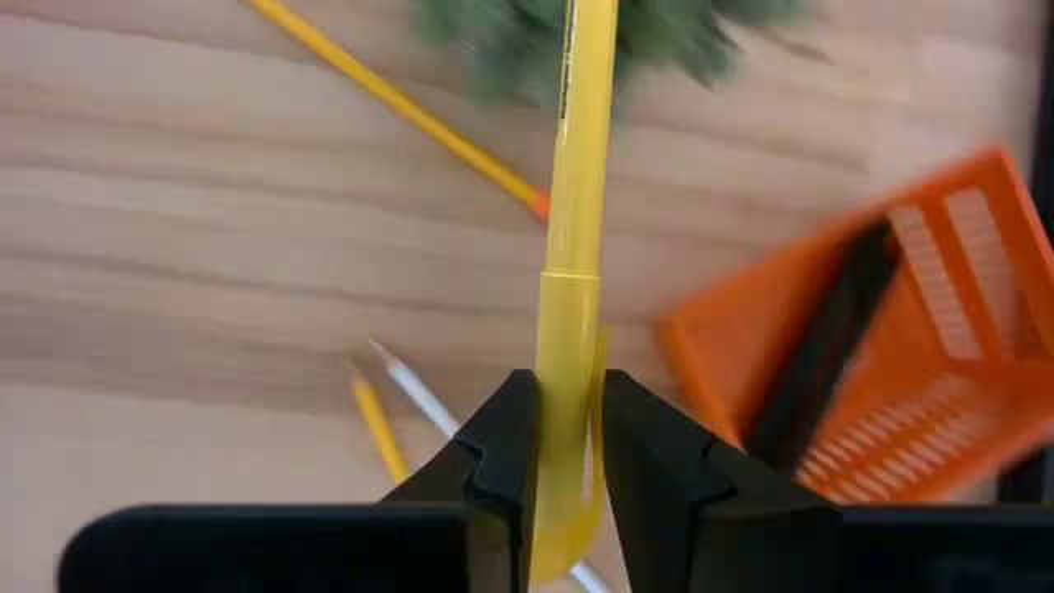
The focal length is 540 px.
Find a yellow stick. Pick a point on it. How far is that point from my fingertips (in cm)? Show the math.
Where the fingertips would meet: at (574, 391), depth ~ 10.9 cm
Yellow stick: at (568, 302), depth ~ 9.7 cm
Ahead = object depth - fingertip depth = 9.7 - 10.9 = -1.2 cm
Right of the fingertips ~ -0.2 cm
Down from the fingertips ~ -1.8 cm
Straight-line distance = sqrt(ahead**2 + right**2 + down**2) = sqrt((-1.2)**2 + (-0.2)**2 + (-1.8)**2) = 2.2 cm
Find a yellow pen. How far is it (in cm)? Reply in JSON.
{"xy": [359, 386], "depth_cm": 22.4}
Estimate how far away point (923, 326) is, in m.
0.260
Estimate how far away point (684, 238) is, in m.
0.246
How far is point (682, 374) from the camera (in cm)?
24.4
